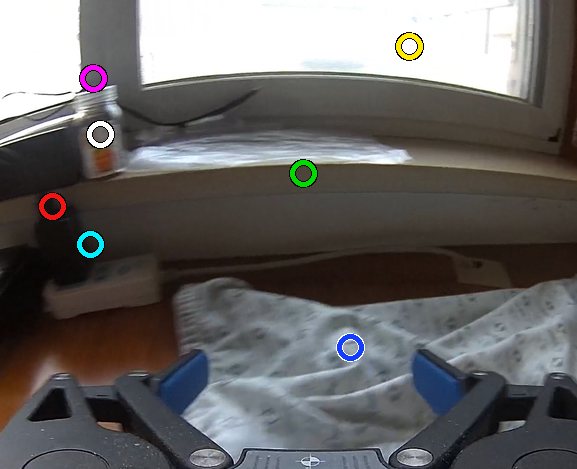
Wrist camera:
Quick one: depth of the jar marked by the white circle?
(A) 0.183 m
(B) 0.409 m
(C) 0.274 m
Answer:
C
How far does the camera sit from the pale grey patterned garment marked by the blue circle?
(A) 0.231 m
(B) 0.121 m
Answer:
A
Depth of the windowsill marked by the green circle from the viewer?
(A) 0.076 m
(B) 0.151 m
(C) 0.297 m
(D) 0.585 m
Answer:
C
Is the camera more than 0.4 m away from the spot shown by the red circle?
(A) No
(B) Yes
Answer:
A
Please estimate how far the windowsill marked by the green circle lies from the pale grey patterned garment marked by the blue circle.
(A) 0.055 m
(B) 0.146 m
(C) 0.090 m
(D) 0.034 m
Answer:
B
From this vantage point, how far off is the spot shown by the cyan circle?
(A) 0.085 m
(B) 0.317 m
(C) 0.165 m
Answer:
B
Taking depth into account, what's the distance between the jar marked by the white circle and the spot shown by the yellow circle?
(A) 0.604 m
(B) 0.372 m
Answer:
B
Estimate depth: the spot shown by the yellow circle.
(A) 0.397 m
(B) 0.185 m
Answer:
A
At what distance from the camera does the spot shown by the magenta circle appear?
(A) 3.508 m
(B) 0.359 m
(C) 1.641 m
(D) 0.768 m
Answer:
B
